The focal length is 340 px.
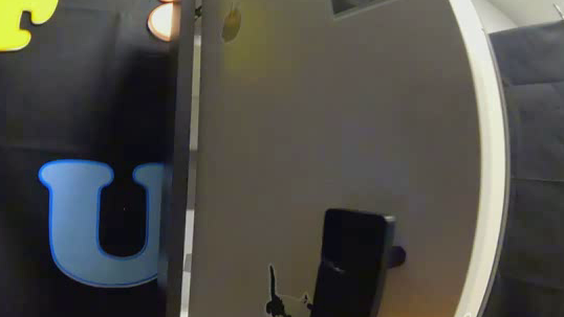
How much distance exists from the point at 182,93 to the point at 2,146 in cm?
50.4

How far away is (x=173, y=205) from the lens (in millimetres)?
304

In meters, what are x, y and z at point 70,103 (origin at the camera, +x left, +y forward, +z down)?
(0.425, 0.585, -0.143)

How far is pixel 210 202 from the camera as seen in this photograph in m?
0.302

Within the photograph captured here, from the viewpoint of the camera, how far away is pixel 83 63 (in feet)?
1.987

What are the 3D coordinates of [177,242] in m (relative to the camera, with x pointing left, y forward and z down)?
(0.099, 0.304, 0.093)

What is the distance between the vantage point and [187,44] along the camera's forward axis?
1.045 feet

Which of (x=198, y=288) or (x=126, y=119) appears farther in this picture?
(x=126, y=119)

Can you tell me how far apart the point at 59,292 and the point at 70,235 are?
0.149 metres

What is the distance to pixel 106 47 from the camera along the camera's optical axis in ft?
2.077

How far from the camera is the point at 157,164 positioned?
648 mm

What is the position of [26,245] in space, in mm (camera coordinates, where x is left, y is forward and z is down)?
(503, 507, 198)

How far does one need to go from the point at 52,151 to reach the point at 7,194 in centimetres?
14.4

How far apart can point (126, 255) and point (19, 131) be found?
0.380m

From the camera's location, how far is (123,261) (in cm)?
59.5

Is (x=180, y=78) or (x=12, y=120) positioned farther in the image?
(x=12, y=120)

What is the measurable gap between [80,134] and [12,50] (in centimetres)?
29.6

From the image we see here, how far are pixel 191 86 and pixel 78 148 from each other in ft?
1.371

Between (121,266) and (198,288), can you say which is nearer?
(198,288)

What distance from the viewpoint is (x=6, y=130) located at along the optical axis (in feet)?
1.688

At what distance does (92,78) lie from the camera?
24.11 inches
